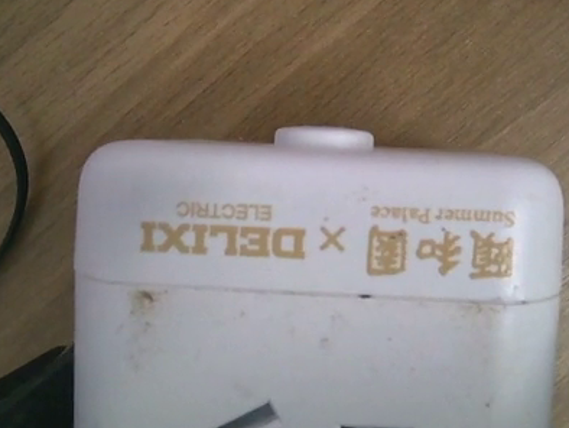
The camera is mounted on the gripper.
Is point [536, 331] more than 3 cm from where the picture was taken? Yes
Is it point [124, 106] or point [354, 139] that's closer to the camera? Point [354, 139]
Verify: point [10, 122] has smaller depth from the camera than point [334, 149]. No
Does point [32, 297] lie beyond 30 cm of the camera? No
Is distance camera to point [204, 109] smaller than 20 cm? Yes
